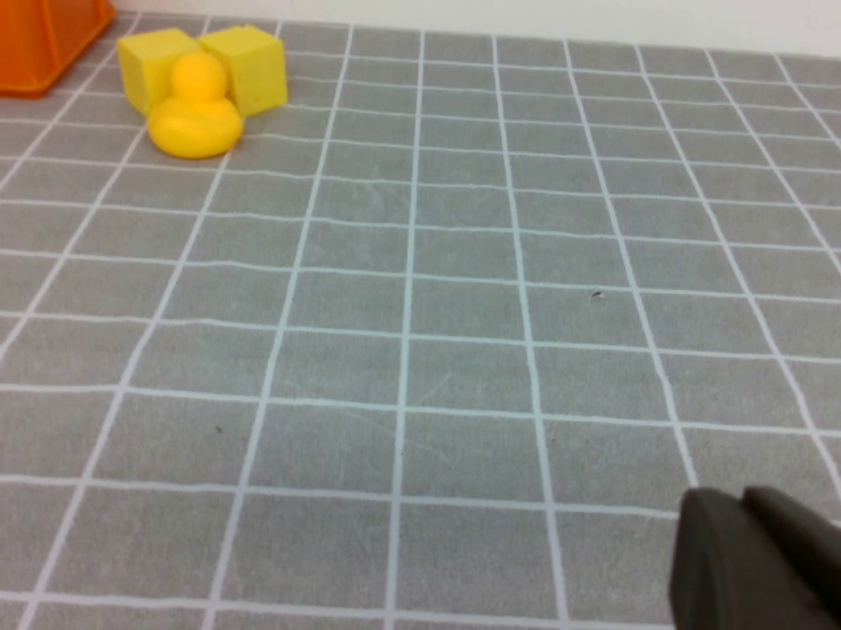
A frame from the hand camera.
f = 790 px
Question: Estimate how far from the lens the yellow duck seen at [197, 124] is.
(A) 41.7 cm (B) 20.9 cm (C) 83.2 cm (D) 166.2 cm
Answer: A

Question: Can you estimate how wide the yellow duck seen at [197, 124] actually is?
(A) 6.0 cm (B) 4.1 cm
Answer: B

